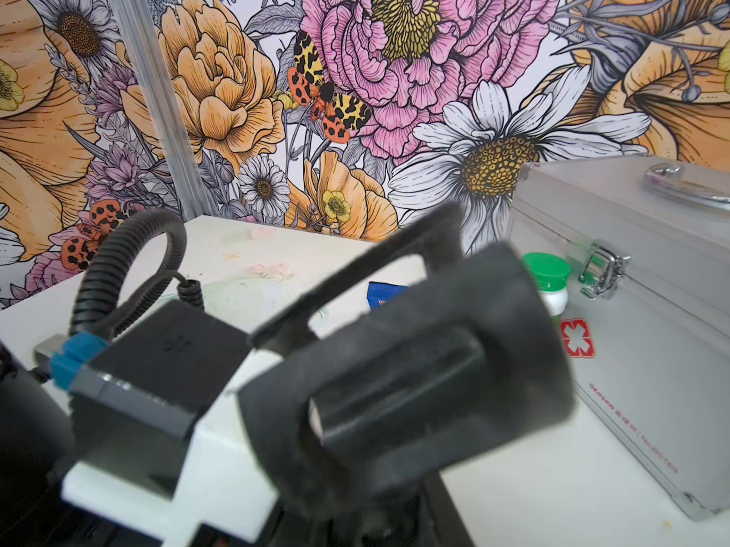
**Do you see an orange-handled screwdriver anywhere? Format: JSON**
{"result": false}

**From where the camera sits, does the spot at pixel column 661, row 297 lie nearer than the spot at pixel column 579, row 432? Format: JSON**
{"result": true}

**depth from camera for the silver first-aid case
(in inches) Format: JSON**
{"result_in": 7.2}

